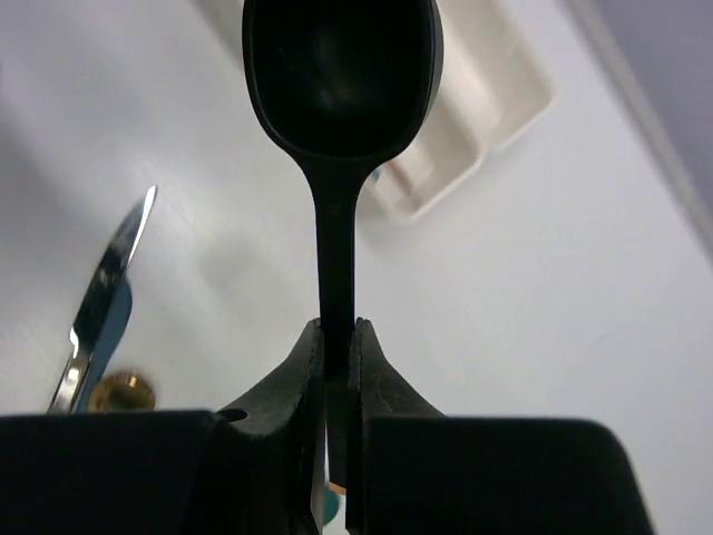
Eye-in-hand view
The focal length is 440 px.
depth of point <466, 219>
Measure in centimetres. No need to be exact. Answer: Around 38 centimetres
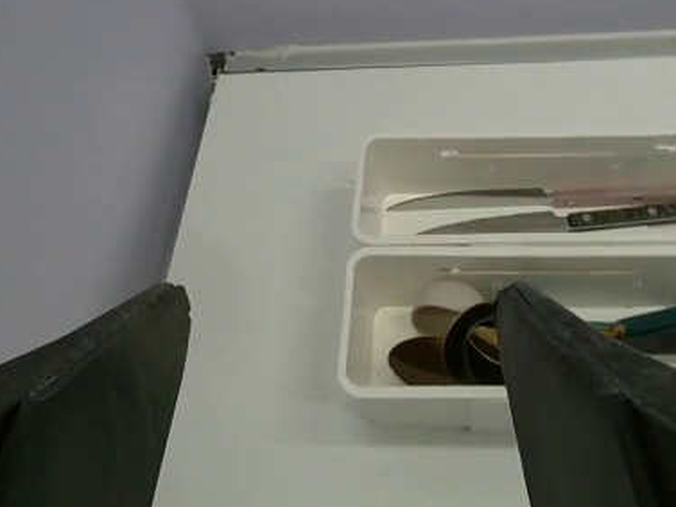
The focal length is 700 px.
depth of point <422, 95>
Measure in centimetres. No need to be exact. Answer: Around 59 centimetres
